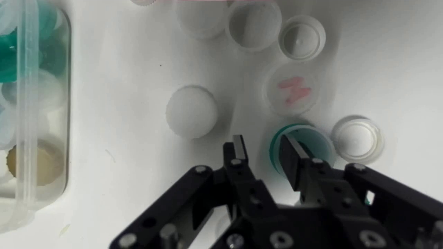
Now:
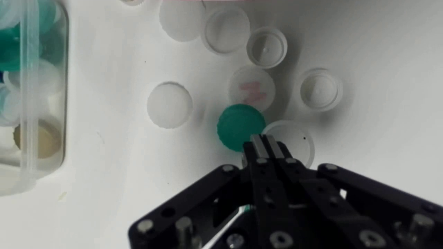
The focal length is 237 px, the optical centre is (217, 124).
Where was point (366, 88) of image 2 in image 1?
[421, 75]
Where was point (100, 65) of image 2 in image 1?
[109, 73]
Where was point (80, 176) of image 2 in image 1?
[87, 204]
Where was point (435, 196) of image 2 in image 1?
out of view
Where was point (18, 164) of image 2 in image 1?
[13, 195]
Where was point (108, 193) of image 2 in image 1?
[121, 223]
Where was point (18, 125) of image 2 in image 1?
[12, 147]
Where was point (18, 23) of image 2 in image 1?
[14, 29]
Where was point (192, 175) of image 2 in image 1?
hidden
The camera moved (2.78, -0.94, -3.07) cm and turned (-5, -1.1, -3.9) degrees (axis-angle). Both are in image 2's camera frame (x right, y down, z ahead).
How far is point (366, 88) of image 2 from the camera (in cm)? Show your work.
In image 1: (421, 75)
Lens distortion: small
Corrected for the turn = (421, 75) rotated by (5, 1.1, 3.9) degrees = (437, 67)
Disparity in x = 437 − 366 = 71 px
Pixels from centre = 437 − 217 = 220 px
Depth = (focal length × move right − pixels from centre × move ahead) ÷ disparity = (237 × 2.78 − 220 × (-3.07)) ÷ 71 = (658.86 − (-675.4)) ÷ 71 = 1334.26 ÷ 71 = 18.8 cm
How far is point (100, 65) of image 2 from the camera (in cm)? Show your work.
In image 1: (109, 73)
Lens distortion: small
Corrected for the turn = (109, 73) rotated by (5, 1.1, 3.9) degrees = (116, 44)
Disparity in y = 44 − 65 = -21 px
Pixels from centre = 44 − 124 = -80 px
Depth = (focal length × move down − pixels from centre × move ahead) ÷ disparity = (237 × (-0.94) − (-80) × (-3.07)) ÷ (-21) = (-222.78 − 245.6) ÷ (-21) = -468.38 ÷ (-21) = 22.3 cm
